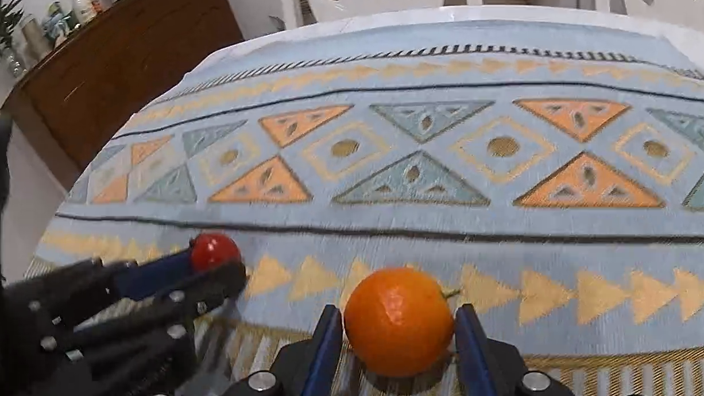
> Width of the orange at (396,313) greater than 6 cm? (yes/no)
no
